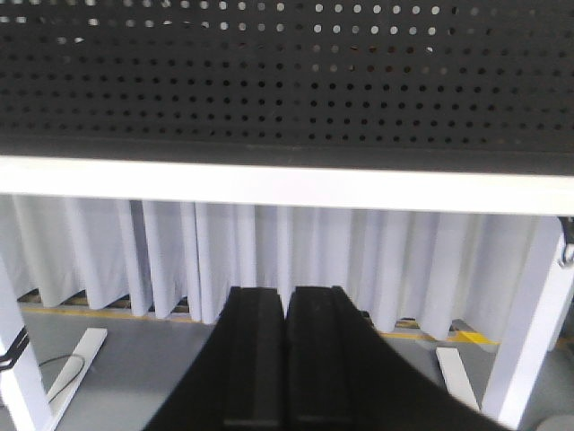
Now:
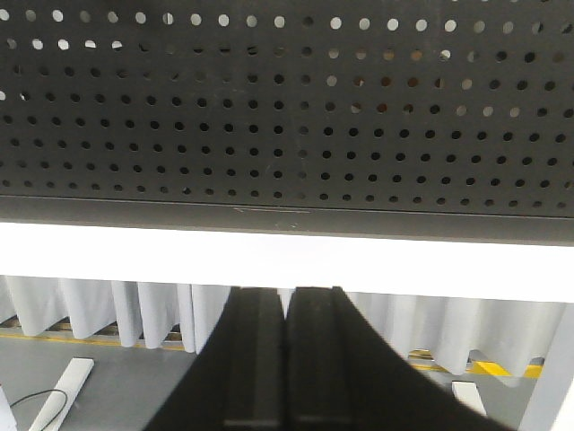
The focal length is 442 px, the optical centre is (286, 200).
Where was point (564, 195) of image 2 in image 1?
[484, 132]
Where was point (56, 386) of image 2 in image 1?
[73, 352]
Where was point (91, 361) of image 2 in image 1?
[105, 330]
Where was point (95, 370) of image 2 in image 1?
[109, 338]
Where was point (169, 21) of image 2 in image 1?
[204, 7]
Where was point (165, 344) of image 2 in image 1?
[172, 316]
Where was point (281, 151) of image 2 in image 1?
[281, 101]
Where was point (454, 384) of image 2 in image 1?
[438, 351]
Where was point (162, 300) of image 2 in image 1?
[171, 274]
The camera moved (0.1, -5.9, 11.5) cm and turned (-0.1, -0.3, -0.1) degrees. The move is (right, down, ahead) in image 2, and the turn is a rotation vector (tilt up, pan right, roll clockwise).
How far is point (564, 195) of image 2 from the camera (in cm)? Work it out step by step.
In image 1: (484, 132)
Lens distortion: small
Without the rotation = (484, 132) rotated by (0.1, 0.3, 0.1) degrees = (487, 131)
Parallax in x = 487 - 564 = -77 px
Pixels from centre = 487 - 286 = 201 px
Depth = (focal length * move right - pixels from centre * move ahead) / parallax = (442 * 0.1 - 201 * 11.5) / (-77) = (44.2 - 2311.5) / (-77) = -2267.3 / (-77) = 29.4 cm
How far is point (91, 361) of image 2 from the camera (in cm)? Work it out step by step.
In image 1: (105, 330)
Lens distortion: small
Without the rotation = (105, 330) rotated by (0.1, 0.3, 0.1) degrees = (108, 329)
Parallax in y = 329 - 361 = -32 px
Pixels from centre = 329 - 200 = 129 px
Depth = (focal length * move down - pixels from centre * move ahead) / parallax = (442 * (-5.9) - 129 * 11.5) / (-32) = (-2607.8 - 1483.5) / (-32) = -4091.3 / (-32) = 127.9 cm
